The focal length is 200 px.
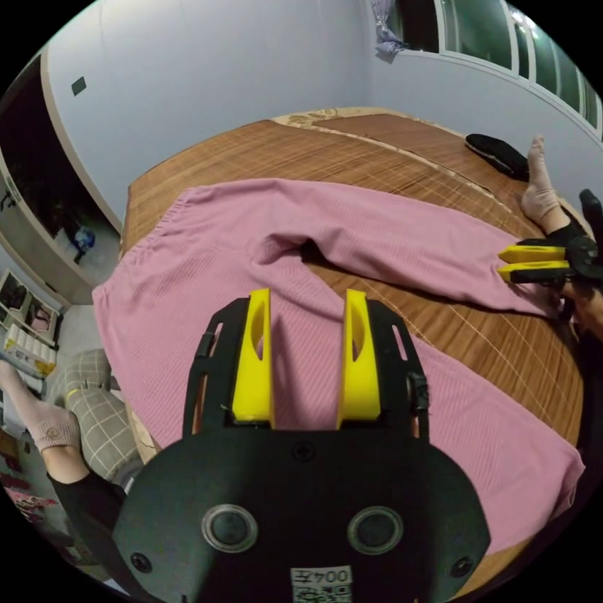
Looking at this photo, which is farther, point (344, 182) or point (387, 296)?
point (344, 182)

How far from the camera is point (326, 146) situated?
55.3cm

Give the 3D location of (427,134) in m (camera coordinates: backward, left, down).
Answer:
(-0.655, -0.618, -0.818)

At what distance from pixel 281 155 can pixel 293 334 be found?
1.958 feet

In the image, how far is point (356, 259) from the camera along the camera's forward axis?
0.843 ft

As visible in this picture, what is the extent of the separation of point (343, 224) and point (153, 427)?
0.41 metres

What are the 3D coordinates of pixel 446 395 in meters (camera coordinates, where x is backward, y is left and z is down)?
(-0.174, -0.160, 0.106)

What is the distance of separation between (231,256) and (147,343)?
18.3cm

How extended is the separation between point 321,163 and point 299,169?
7.0 centimetres

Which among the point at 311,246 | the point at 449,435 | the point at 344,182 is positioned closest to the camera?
the point at 449,435

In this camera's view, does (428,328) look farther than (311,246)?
No

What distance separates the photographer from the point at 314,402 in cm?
19.2

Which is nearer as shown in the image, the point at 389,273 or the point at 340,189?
the point at 389,273

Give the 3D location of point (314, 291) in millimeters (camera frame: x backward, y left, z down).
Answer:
(-251, -16, -13)

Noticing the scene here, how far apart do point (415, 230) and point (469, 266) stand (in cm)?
11.0

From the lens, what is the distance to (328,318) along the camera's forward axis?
0.24 meters

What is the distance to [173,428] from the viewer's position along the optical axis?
0.18m

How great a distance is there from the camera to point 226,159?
0.60 meters

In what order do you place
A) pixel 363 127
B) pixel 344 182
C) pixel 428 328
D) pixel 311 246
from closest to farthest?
pixel 428 328 → pixel 311 246 → pixel 344 182 → pixel 363 127

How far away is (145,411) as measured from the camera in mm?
192

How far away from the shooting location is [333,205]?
13.69 inches

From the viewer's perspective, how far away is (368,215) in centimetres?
32.6

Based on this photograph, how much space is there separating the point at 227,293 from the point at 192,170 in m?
0.67
